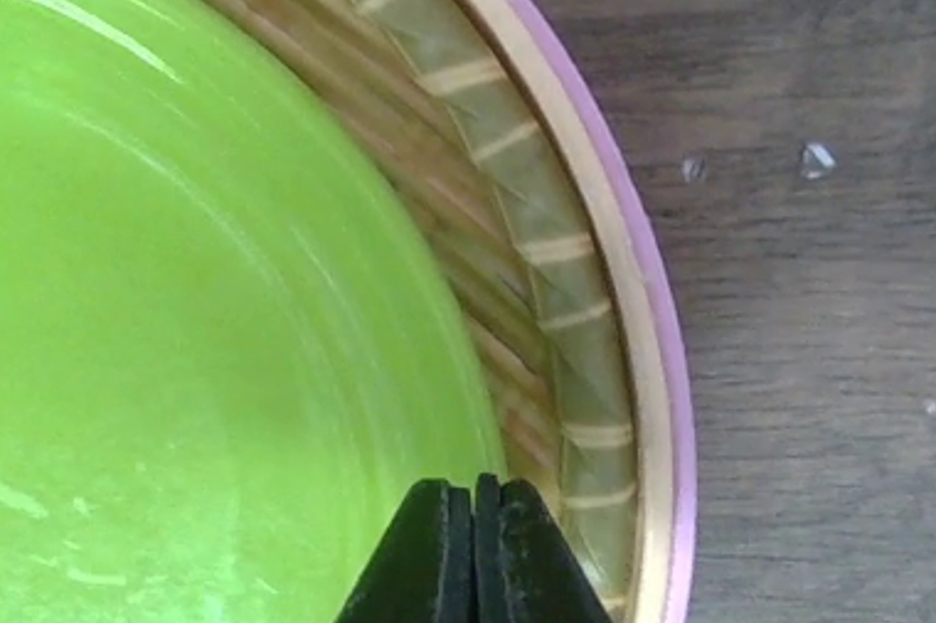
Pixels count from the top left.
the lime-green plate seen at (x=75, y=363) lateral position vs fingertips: 5.0 cm to the left
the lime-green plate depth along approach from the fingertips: 2.9 cm
